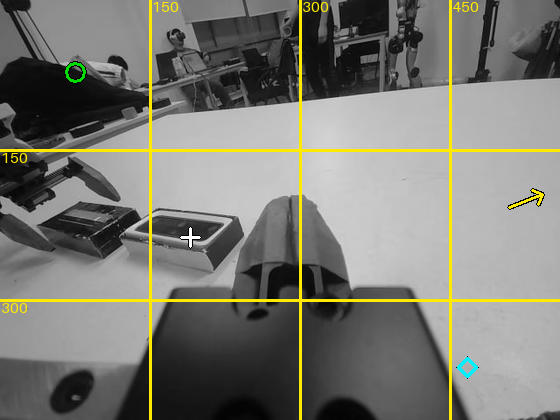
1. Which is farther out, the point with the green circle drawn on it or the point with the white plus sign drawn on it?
The point with the green circle drawn on it.
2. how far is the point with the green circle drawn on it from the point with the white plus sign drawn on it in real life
Around 1.322m.
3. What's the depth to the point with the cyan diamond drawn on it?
Around 0.118m.
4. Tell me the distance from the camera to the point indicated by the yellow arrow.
Around 0.212m.
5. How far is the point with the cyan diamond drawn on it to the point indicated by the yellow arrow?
Around 0.182m.
